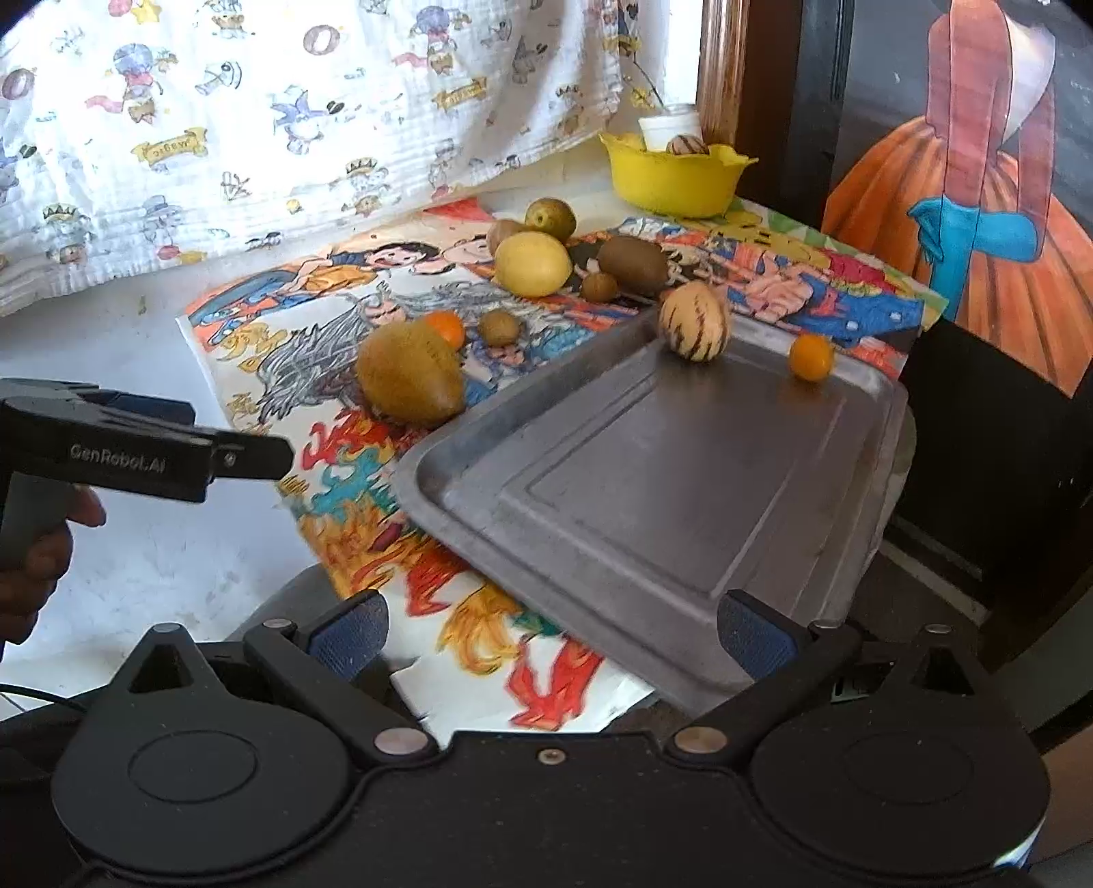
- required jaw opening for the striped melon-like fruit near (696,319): 0.05 meters
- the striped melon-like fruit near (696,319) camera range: 0.31 meters
